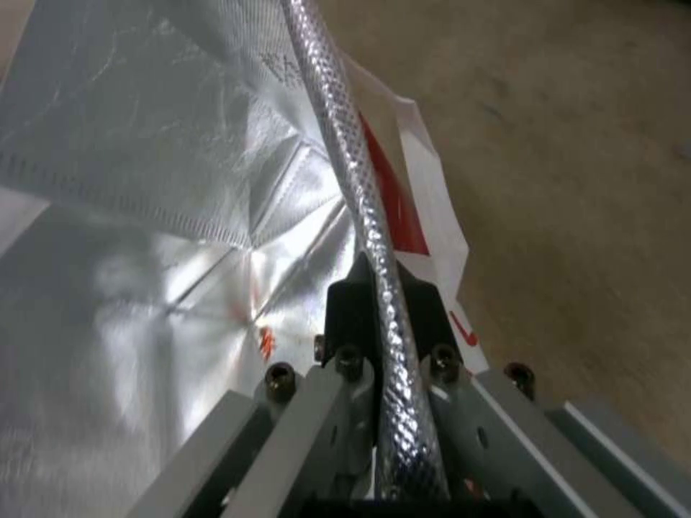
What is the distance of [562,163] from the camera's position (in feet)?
1.765

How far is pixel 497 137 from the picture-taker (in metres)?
0.573

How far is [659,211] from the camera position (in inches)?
19.17

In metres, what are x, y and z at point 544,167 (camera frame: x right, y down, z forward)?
(0.310, -0.110, 0.539)

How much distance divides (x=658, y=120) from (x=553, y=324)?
35.2 centimetres

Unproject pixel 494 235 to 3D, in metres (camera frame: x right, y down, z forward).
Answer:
(0.211, -0.028, 0.493)

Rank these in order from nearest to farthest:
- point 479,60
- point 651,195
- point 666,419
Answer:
point 666,419 → point 651,195 → point 479,60

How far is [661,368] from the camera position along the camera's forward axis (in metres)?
0.396

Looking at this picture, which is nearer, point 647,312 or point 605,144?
point 647,312

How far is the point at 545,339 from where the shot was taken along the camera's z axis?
426 mm

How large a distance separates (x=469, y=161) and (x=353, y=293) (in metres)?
0.502

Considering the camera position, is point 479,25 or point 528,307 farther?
point 479,25

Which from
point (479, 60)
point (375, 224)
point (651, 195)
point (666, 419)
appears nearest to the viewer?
point (375, 224)

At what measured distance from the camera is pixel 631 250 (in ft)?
1.522

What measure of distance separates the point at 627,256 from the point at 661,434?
174 mm

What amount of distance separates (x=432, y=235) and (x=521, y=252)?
35.1 cm

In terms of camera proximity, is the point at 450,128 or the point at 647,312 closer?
the point at 647,312

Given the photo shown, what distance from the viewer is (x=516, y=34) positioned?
2.191 feet

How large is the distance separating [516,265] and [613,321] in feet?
0.392

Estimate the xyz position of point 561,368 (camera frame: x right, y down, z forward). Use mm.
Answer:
(257, 95, 411)

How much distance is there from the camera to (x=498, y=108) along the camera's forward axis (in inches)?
23.57

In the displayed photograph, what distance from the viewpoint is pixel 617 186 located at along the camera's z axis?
0.511 meters

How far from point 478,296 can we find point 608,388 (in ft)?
0.522
